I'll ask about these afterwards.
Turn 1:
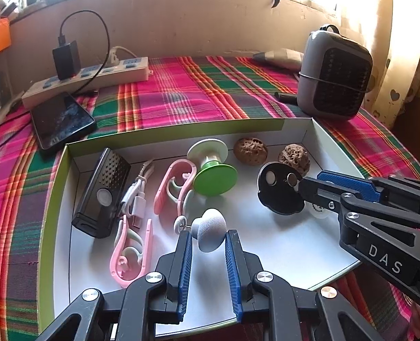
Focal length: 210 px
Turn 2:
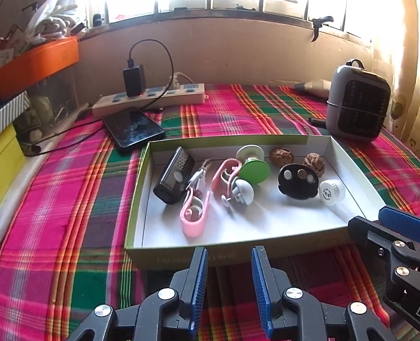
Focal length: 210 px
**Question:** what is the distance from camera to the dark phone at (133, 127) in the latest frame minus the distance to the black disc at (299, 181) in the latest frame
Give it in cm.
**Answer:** ~12.7cm

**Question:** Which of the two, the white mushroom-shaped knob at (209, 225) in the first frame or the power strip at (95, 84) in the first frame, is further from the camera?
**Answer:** the power strip

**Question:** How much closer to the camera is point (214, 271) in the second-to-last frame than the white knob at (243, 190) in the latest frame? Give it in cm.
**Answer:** 7.5cm

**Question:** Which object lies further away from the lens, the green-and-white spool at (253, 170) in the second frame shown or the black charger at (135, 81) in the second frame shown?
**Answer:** the black charger

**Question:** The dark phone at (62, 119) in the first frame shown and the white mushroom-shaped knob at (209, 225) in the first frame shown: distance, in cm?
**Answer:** ~24.4cm

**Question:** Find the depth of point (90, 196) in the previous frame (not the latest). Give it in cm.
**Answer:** ~12.0cm

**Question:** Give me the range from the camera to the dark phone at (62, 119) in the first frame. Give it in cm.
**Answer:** ~22.1cm

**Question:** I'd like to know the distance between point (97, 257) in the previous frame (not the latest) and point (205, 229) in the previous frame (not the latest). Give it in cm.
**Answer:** ~7.8cm

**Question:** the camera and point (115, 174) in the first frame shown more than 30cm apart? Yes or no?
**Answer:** no

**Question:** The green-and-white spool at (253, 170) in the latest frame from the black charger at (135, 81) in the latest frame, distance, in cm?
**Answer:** ~34.3cm

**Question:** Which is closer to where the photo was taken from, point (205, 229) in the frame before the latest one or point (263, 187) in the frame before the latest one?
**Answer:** point (205, 229) in the frame before the latest one

